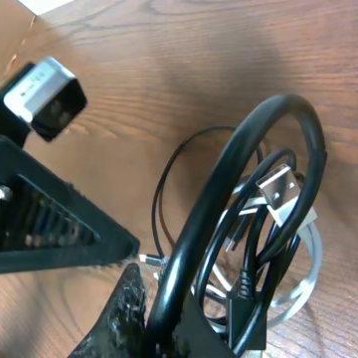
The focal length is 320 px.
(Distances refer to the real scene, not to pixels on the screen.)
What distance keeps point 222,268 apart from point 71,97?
0.204m

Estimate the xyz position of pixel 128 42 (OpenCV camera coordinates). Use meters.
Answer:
(-0.087, -0.235, 0.546)

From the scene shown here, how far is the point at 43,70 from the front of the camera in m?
0.189

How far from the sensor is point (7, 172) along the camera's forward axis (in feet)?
0.448

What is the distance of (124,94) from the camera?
0.497 meters

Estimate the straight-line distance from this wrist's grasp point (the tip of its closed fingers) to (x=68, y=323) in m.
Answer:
0.359

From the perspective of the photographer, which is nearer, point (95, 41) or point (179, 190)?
point (179, 190)

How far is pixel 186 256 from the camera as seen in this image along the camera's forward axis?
0.071 m

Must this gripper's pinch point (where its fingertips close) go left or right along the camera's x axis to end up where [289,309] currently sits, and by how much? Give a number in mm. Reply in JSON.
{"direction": "right", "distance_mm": 94}

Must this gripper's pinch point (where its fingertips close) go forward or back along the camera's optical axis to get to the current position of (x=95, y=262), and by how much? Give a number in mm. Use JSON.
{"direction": "forward", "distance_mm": 49}

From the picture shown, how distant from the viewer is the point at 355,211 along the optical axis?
266mm

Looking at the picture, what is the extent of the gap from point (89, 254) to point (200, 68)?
0.338 m

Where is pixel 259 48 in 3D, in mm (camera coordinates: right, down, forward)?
(90, -150, 380)

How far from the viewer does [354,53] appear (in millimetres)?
314

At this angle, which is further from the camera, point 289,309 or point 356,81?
point 356,81

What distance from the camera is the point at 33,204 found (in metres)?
0.147

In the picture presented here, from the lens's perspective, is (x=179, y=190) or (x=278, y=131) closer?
(x=278, y=131)

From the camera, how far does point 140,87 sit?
1.577ft

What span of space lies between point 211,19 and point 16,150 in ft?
1.266

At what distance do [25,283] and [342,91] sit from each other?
0.482 m

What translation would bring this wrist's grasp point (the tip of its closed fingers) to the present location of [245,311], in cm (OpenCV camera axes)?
(4.3, 3.2, 7.1)

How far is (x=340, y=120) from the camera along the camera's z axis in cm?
29.8

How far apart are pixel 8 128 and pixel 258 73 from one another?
27.6cm

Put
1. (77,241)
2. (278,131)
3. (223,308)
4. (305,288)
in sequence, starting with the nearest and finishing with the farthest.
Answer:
(77,241), (305,288), (223,308), (278,131)

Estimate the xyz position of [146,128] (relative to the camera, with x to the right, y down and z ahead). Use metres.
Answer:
(-0.045, -0.069, 0.439)

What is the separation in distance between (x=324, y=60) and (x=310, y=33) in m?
0.041

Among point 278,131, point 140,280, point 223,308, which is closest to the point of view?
point 140,280
